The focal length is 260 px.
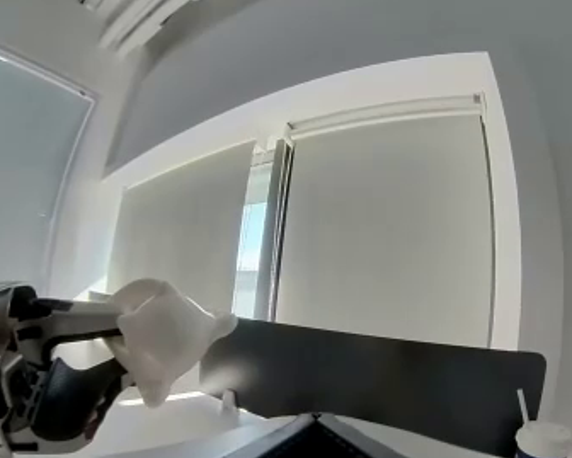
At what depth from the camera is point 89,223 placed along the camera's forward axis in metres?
1.594

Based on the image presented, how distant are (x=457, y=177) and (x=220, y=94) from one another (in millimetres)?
1015

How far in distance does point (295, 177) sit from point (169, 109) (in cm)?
92.7

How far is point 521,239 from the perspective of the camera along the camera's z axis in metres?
0.391

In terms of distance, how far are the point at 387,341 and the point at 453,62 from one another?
80.3 centimetres

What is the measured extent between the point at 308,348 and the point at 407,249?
426 millimetres

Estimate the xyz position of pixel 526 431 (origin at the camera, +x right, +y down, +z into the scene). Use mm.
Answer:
(349, 278, 201)

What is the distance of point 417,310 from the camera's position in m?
0.640

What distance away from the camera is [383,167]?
82.4cm

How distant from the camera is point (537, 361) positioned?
0.865ft

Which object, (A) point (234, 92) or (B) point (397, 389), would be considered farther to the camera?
(A) point (234, 92)

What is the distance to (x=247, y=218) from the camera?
3.448 feet

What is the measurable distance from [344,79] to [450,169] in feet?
1.453

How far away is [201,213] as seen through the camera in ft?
3.849

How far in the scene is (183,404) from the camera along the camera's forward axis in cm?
57.0

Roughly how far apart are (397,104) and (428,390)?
889 millimetres

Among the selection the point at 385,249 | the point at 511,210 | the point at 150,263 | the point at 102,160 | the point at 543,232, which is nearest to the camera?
the point at 543,232

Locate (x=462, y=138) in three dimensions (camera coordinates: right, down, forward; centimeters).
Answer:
(54.6, -31.2, 71.3)

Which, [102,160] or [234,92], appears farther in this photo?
[102,160]

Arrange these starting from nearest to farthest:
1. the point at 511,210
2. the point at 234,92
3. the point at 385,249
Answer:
the point at 511,210
the point at 385,249
the point at 234,92

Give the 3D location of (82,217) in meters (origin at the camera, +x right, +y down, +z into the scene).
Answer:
(-1.376, -0.135, 1.561)

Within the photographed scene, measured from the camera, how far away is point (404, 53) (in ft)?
2.283

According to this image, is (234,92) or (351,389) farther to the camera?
(234,92)
